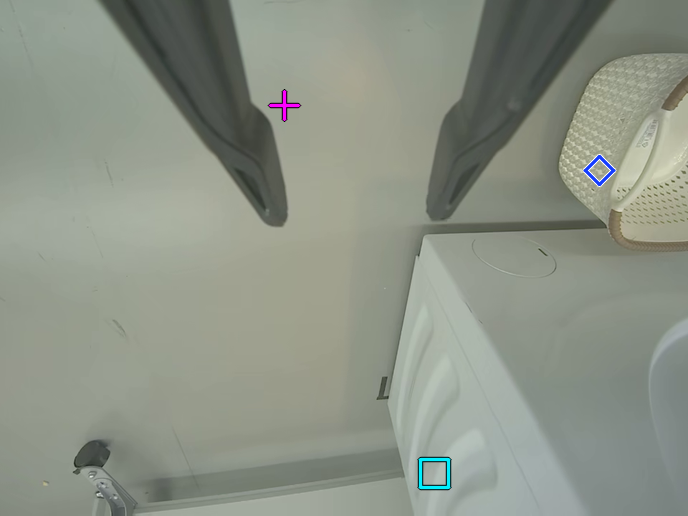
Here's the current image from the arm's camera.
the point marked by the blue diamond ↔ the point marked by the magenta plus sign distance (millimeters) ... 381
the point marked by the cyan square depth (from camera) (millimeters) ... 483
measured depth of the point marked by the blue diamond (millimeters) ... 412
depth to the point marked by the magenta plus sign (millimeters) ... 415
